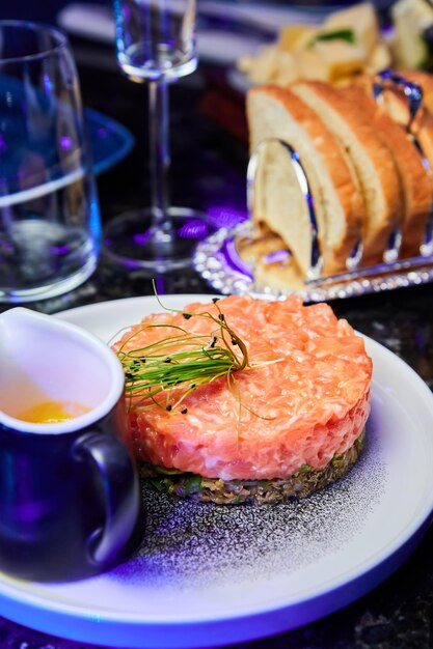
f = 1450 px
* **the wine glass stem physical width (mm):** 10
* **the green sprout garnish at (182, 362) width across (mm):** 44
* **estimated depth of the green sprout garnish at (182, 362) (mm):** 541
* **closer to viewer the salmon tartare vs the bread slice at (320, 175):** salmon tartare
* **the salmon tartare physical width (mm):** 88
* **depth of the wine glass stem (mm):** 758
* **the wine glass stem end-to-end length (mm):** 81
